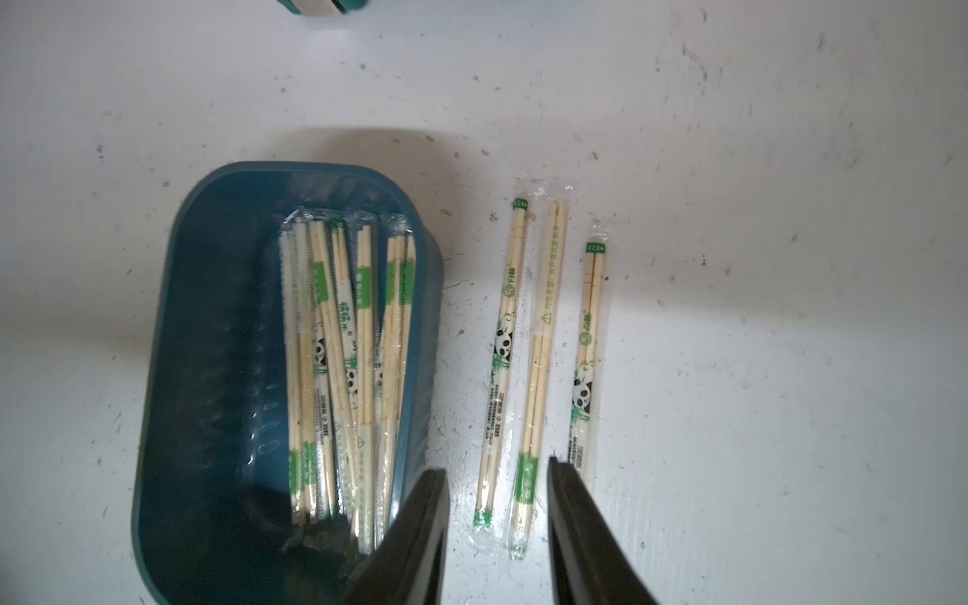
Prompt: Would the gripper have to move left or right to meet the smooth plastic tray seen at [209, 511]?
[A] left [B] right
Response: [A]

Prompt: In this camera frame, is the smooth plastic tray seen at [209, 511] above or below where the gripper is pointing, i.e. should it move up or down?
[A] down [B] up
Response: [A]

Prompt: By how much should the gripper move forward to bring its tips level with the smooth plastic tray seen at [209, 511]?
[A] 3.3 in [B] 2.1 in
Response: [A]

